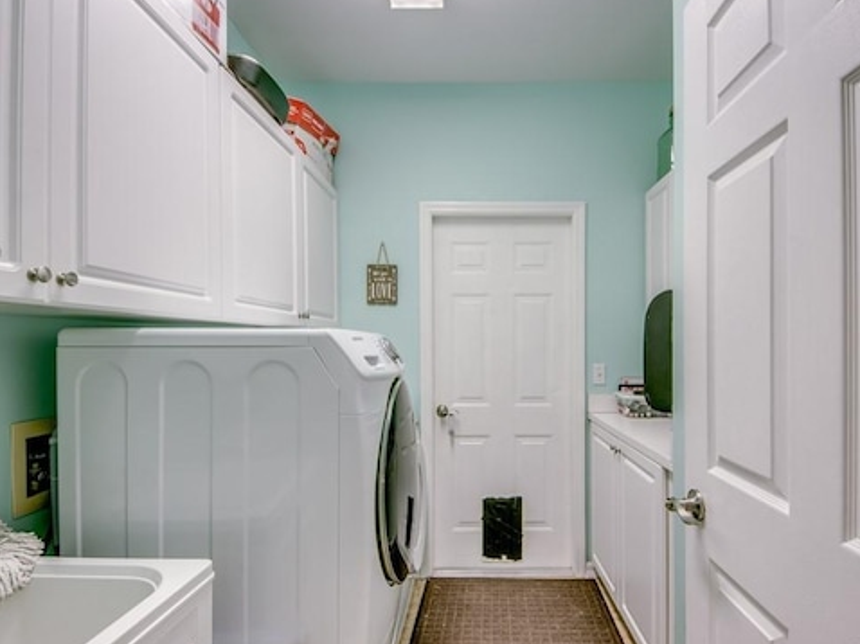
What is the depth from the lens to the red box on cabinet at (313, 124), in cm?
223.2
